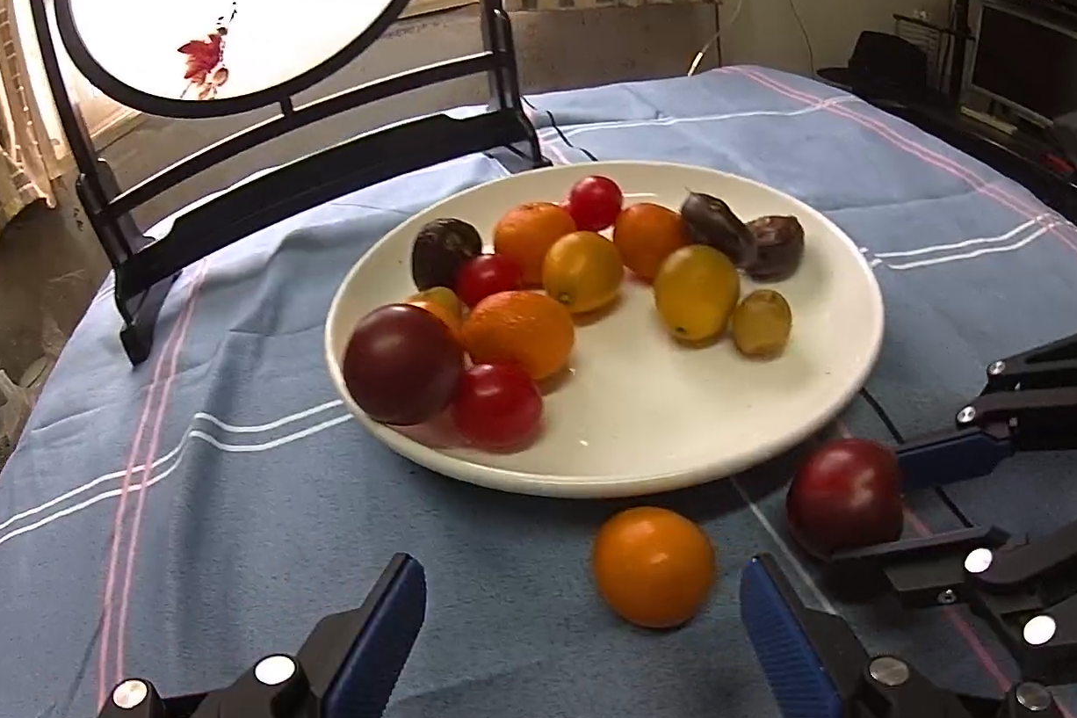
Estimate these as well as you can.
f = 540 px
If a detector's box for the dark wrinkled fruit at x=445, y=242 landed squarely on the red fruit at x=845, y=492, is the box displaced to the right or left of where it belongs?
right
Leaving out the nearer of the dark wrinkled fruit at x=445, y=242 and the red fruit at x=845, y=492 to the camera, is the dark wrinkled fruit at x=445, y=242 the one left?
yes
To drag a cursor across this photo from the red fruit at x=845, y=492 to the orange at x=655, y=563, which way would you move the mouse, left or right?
left
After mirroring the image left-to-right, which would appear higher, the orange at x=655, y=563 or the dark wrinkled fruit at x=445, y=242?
the dark wrinkled fruit
